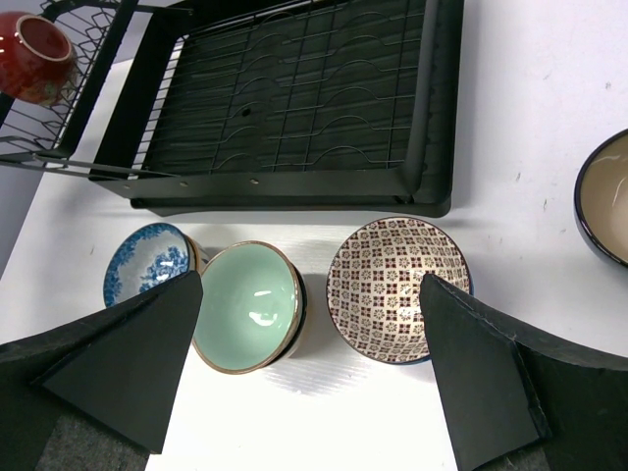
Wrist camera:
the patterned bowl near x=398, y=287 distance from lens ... 35.5 cm
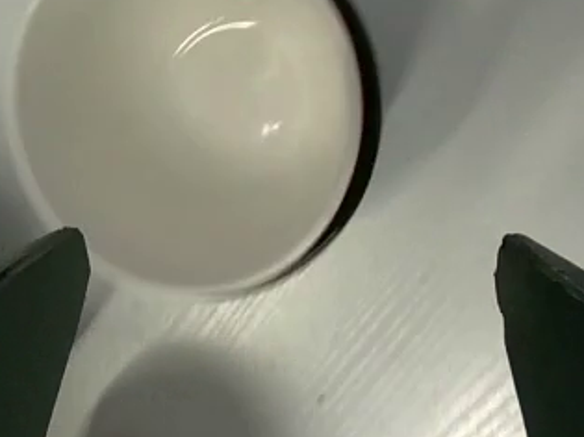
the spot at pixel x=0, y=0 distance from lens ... 32.3 cm
